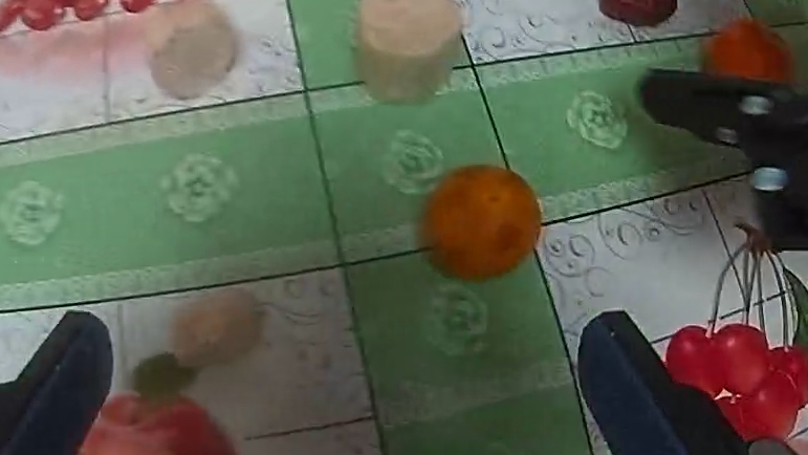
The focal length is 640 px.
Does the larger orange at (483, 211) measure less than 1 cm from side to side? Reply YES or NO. NO.
